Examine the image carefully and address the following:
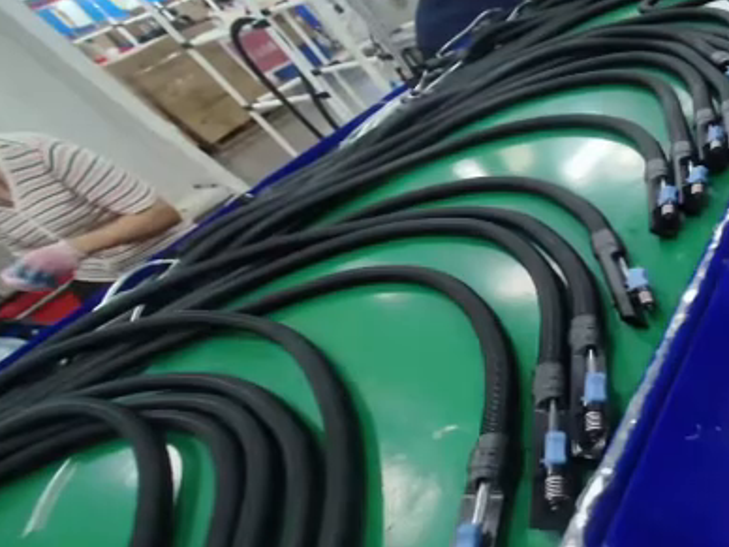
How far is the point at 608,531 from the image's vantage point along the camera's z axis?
36.3cm

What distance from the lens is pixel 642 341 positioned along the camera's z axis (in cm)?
56.8

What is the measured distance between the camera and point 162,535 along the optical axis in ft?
2.376

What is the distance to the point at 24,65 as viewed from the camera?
2609mm

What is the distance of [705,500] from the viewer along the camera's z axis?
331 millimetres

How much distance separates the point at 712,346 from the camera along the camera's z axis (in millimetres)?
445

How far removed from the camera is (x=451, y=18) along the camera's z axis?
2.377m
